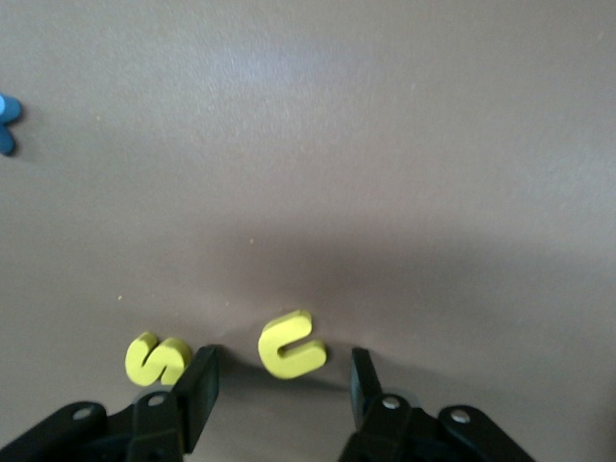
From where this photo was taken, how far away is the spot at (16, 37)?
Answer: Around 14 centimeters
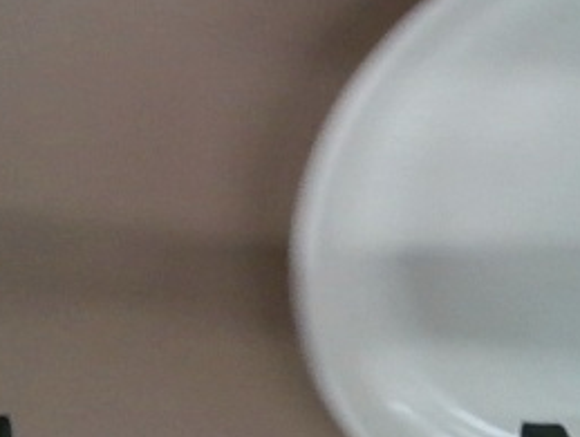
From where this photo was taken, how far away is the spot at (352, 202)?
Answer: Around 25 centimeters
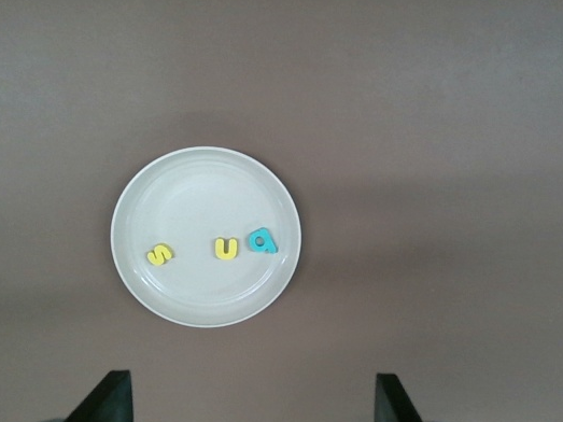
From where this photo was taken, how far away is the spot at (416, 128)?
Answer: Around 47 centimeters
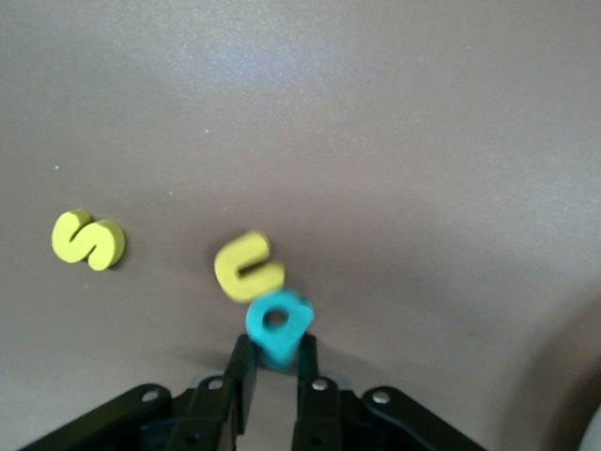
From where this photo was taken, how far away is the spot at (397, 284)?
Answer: Around 15 centimeters
